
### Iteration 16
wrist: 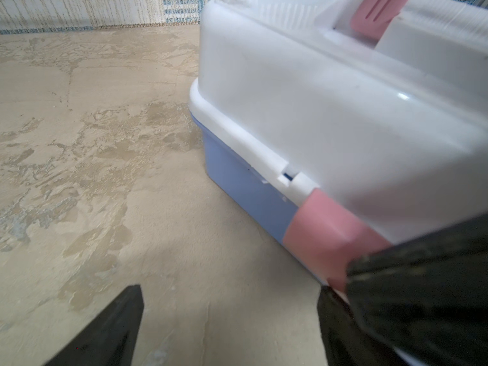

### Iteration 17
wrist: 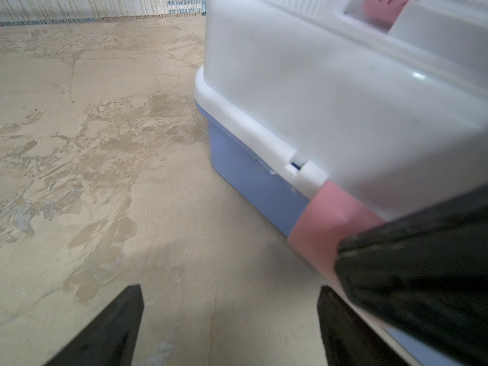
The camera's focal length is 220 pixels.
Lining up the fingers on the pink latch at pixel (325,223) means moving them 1.4 inches right and 1.5 inches up.
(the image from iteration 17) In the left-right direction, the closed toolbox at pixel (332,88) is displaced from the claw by 1.6 inches right.
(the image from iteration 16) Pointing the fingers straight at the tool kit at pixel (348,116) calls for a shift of 1.7 inches right and 2.8 inches up.
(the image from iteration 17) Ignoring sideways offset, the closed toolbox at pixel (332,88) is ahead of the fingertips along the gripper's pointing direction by 0.9 inches.
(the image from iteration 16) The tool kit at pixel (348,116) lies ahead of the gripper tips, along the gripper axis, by 0.6 inches.
